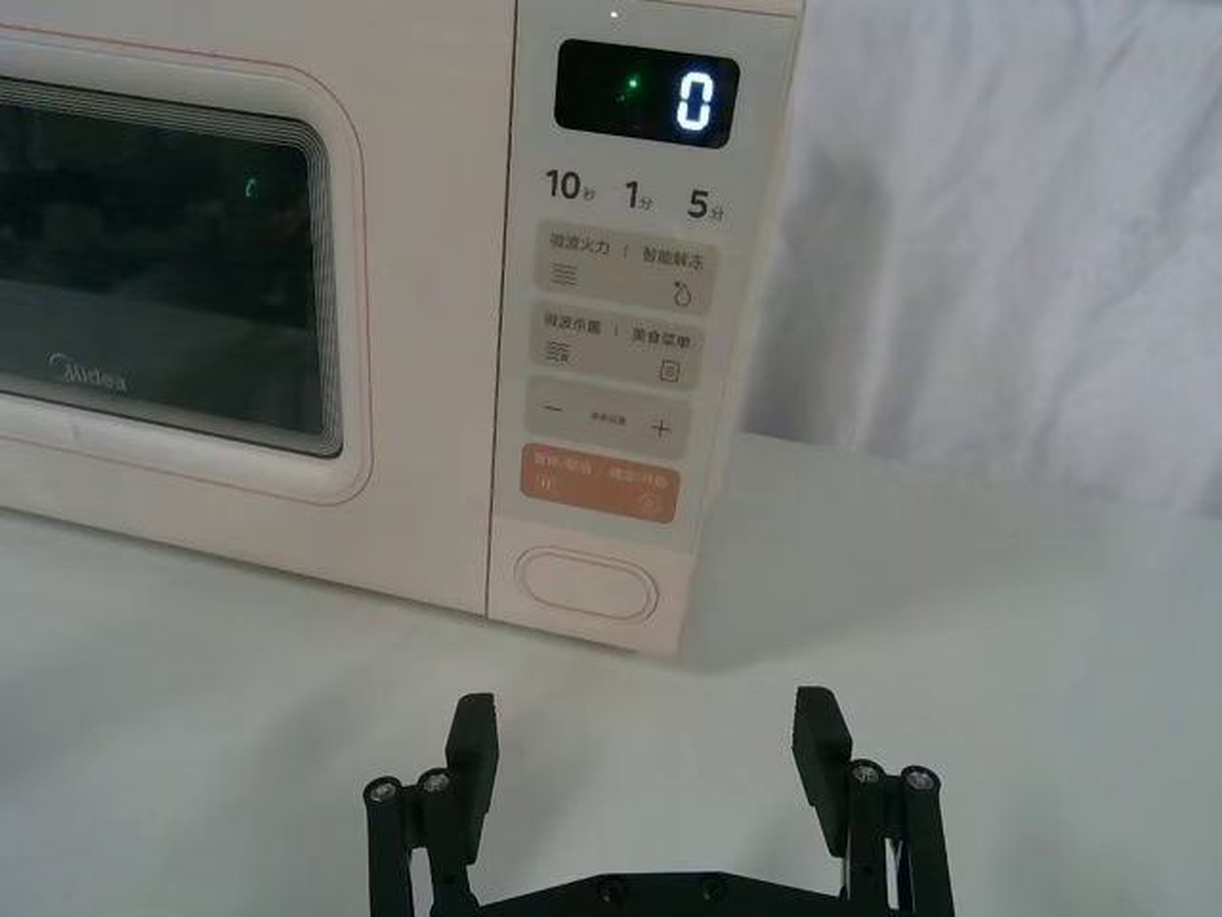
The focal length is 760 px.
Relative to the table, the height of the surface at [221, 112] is twenty centimetres.
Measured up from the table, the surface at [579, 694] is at zero centimetres.
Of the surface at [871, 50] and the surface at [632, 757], the surface at [871, 50] is higher.
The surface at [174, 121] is nineteen centimetres above the table.
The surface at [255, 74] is twenty-one centimetres above the table.
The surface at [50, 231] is fifteen centimetres above the table.
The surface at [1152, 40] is twenty-eight centimetres above the table.
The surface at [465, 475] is eight centimetres above the table.
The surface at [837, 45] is twenty-five centimetres above the table.
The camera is twenty-three centimetres above the table.
